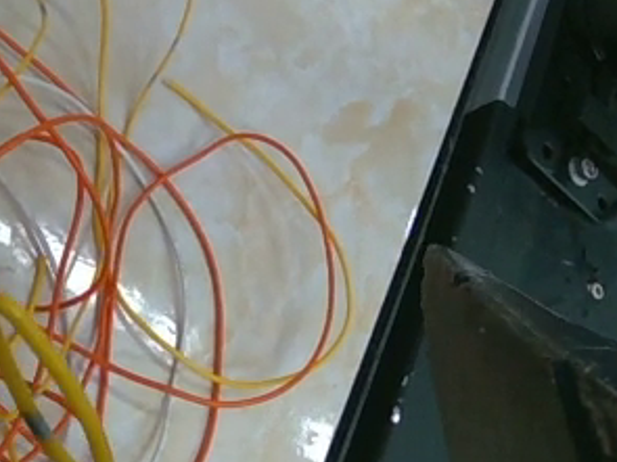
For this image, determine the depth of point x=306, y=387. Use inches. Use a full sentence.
Point x=306, y=387 is at a depth of 11.0 inches.
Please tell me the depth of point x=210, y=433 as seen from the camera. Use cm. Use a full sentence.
From the viewpoint of this photo, point x=210, y=433 is 25.3 centimetres away.
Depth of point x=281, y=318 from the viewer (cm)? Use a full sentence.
In camera coordinates, point x=281, y=318 has a depth of 27.8 centimetres.
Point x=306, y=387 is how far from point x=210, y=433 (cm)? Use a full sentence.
The vector from point x=210, y=433 to point x=306, y=387 has a length of 4.1 centimetres.
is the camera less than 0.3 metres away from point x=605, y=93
nope
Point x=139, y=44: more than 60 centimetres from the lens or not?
nope
